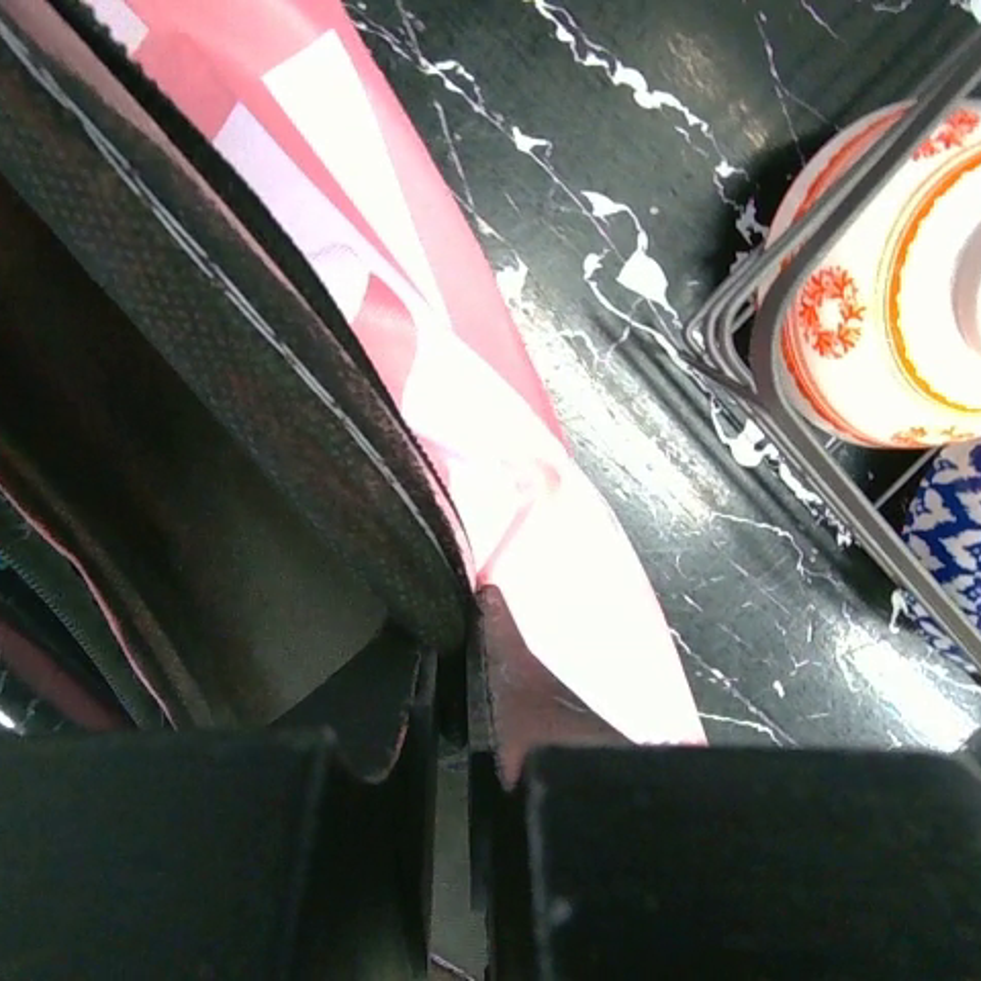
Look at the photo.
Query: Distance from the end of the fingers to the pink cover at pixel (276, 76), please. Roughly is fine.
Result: Looks like 10 centimeters.
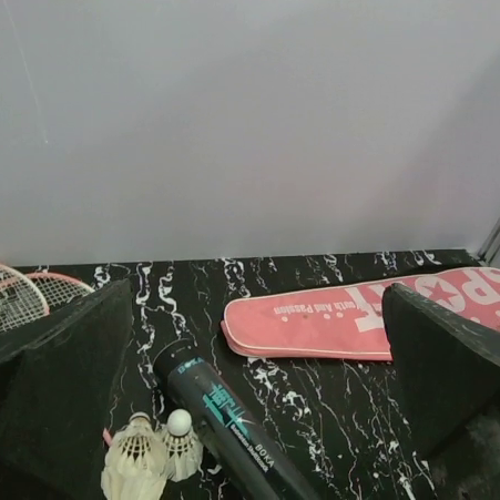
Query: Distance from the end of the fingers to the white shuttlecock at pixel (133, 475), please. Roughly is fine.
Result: Looks like 40 centimeters.
